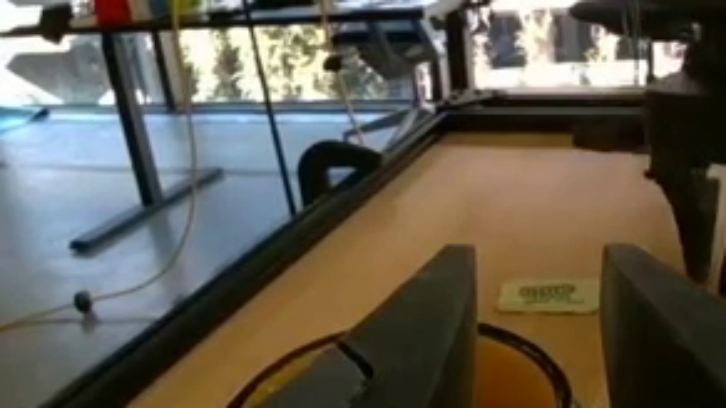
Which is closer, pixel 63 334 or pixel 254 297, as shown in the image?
pixel 254 297

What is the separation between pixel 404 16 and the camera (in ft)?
7.176

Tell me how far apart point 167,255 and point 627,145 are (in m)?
2.376

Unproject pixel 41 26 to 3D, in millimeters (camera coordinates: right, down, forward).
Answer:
(-1033, -581, 2701)

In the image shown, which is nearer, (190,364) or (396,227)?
(190,364)

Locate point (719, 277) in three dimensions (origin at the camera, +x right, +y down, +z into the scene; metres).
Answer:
(0.210, 0.044, 0.457)

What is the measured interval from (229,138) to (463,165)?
10.957 ft

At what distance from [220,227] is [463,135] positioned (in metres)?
2.337

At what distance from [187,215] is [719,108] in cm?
297.6

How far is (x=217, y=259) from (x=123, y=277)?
30.7 cm

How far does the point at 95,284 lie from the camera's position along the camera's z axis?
2.767 meters

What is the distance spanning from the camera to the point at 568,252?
54.3cm

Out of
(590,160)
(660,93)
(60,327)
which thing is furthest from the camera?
(60,327)

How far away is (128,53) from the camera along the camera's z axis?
309.2 cm

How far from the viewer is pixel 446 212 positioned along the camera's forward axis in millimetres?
642

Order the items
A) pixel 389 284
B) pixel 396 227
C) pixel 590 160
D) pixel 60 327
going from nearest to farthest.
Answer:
pixel 389 284
pixel 396 227
pixel 590 160
pixel 60 327

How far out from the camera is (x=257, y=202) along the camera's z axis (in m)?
3.270

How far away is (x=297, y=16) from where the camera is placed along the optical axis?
2295 millimetres

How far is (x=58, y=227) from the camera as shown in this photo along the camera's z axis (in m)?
3.322

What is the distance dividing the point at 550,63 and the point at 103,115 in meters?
2.724

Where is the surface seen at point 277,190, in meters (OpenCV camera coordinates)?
(-0.339, -0.061, 3.358)

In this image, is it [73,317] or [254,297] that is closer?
[254,297]

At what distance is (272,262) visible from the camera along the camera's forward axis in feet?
1.930
